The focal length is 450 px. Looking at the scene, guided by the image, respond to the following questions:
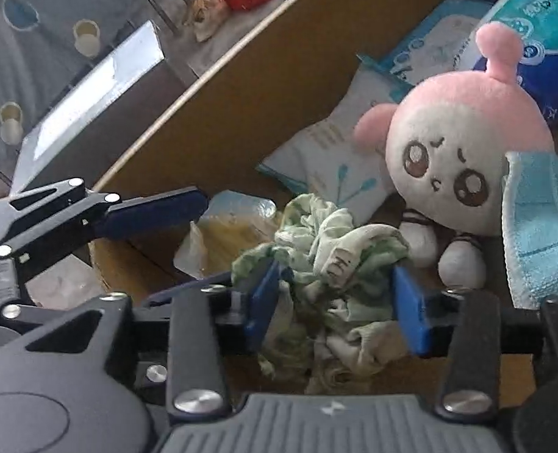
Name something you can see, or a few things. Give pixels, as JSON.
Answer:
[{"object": "pink plush toy", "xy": [454, 156]}, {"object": "crumpled green floral cloth", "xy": [326, 266]}]

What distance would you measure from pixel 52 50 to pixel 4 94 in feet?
1.105

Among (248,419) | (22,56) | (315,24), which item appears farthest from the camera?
(22,56)

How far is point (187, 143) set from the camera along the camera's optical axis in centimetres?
29.6

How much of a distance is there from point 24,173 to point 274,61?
107.9 cm

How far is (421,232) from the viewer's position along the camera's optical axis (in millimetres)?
245

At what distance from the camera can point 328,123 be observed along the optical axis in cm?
33.1

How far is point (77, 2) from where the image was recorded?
74.16 inches

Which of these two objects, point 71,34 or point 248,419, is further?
point 71,34

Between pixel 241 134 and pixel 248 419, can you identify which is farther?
pixel 241 134

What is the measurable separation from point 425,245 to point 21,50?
2274 millimetres

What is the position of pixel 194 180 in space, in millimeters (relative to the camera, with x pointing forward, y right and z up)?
(308, -59, 31)

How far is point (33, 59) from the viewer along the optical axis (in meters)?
1.907

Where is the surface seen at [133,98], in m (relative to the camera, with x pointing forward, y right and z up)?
(0.995, -0.346, 0.288)

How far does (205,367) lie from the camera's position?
0.071 m

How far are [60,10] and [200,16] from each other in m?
0.733

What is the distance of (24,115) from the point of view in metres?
2.021

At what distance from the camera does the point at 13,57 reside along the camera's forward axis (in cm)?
184.9
